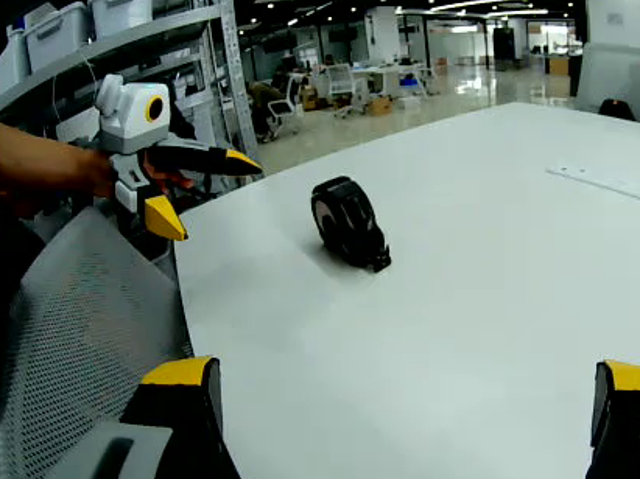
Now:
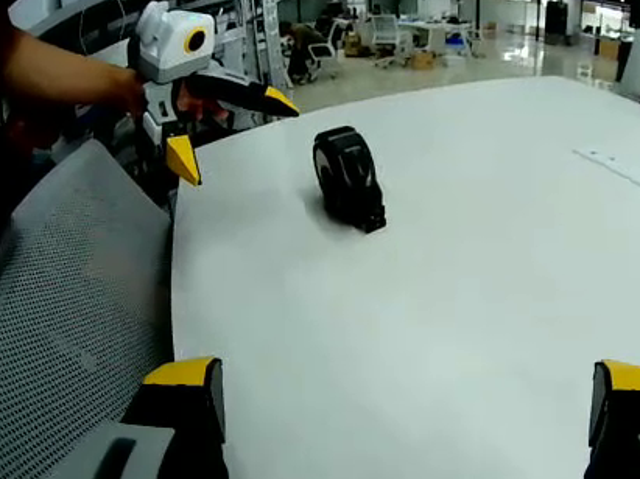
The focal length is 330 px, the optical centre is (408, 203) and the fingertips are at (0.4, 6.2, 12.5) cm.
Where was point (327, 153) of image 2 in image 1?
[329, 203]
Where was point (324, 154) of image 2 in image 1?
[326, 204]
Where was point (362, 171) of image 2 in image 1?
[364, 216]
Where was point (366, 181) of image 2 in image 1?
[368, 225]
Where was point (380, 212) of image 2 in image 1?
[385, 252]
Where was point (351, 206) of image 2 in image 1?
[356, 249]
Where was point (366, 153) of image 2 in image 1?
[365, 199]
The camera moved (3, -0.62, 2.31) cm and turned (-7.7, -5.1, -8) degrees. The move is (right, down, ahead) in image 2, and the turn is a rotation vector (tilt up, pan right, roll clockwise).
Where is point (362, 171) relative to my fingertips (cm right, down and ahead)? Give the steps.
Match in image 1: (364, 216)
Lens distortion: small
With the camera's turn undone = (364, 216) rotated by (7.7, 5.1, 8) degrees = (395, 168)
Disparity in x = 395 − 362 = 33 px
Pixels from centre = 395 − 408 = -13 px
Depth = (focal length × move right − pixels from centre × move ahead) / disparity = (330 × 3 − (-13) × 2.31) / 33 = (990 − (-30.03)) / 33 = 1020.03 / 33 = 30.9 cm
Right of the camera = (x − centre x) × depth / focal length = (362 − 408) × 30.9 / 330 = -4.3 cm
Down from the camera = (y − centre y) × depth / focal length = (171 − 203) × 30.9 / 330 = -3.0 cm
From the fingertips = (right, down, depth) − fingertips = (-4.3, -3.0, 30.9) − (0.4, 6.2, 12.5) = (-4.7, -9.2, 18.4) cm
If I closed now, would that point be between the fingertips? no
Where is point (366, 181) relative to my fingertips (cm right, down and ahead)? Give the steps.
Match in image 1: (368, 225)
Lens distortion: small
With the camera's turn undone = (368, 225) rotated by (7.7, 5.1, 8) degrees = (398, 177)
Disparity in x = 398 − 366 = 32 px
Pixels from centre = 398 − 408 = -10 px
Depth = (focal length × move right − pixels from centre × move ahead) / disparity = (330 × 3 − (-10) × 2.31) / 32 = (990 − (-23.1)) / 32 = 1013.1 / 32 = 31.7 cm
Right of the camera = (x − centre x) × depth / focal length = (366 − 408) × 31.7 / 330 = -4.0 cm
Down from the camera = (y − centre y) × depth / focal length = (181 − 203) × 31.7 / 330 = -2.1 cm
From the fingertips = (right, down, depth) − fingertips = (-4.0, -2.1, 31.7) − (0.4, 6.2, 12.5) = (-4.4, -8.3, 19.2) cm
If I closed now, would that point be between the fingertips? no
